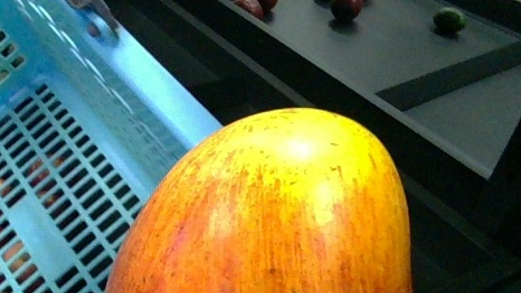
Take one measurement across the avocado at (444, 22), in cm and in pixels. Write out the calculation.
True span ≈ 7.6 cm
Opposite edges: (433, 22), (465, 22)
Apparent span = 465 - 433 = 32 px
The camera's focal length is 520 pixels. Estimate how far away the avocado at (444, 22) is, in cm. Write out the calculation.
Depth = focal length · true span / apparent span = 520 · 7.6 / 32 = 123.5 cm
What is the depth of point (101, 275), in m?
0.431
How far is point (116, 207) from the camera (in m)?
0.448
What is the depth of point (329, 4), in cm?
140.9
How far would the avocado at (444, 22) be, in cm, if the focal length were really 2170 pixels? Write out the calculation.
Depth = focal length · true span / apparent span = 2170 · 7.6 / 32 = 515.4 cm
